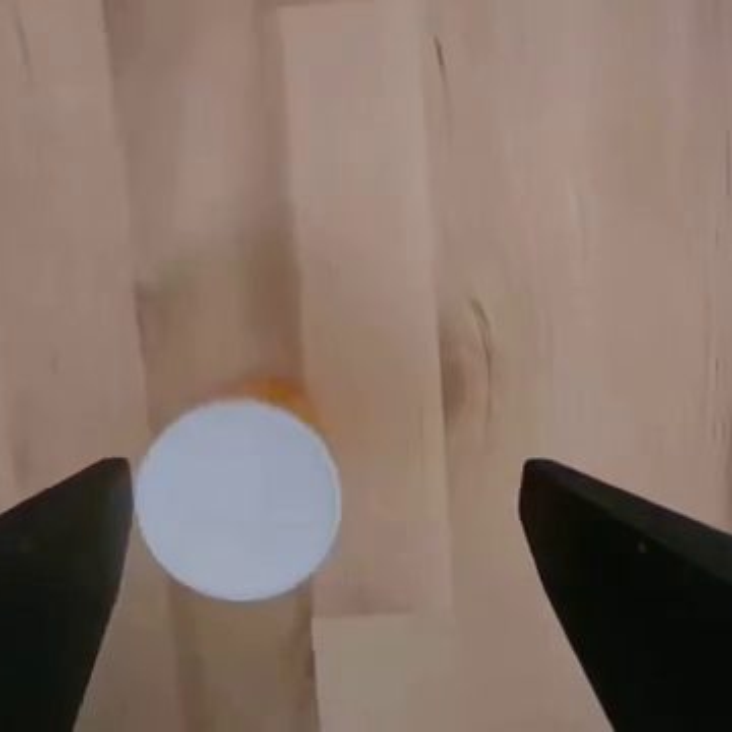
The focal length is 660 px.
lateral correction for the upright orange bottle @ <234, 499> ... left
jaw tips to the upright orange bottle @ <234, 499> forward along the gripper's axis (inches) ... 1
